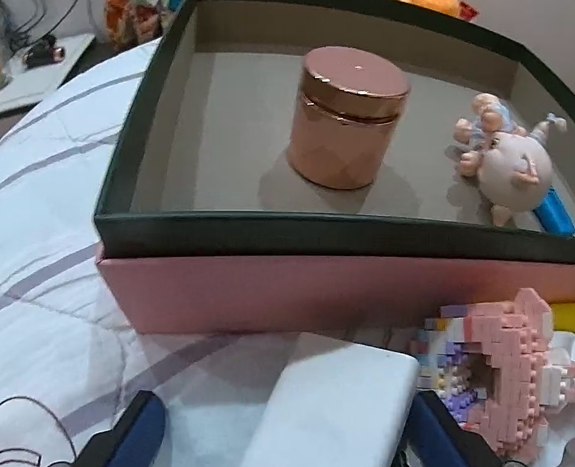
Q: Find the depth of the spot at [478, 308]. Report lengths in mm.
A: 104 millimetres.
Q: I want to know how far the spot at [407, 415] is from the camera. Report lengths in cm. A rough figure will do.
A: 9 centimetres.
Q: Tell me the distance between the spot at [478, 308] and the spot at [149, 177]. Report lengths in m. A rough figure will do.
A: 0.12 metres.
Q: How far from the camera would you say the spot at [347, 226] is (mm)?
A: 91 millimetres.
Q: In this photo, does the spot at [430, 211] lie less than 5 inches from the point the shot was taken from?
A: No.
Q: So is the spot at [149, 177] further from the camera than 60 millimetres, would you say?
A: Yes.
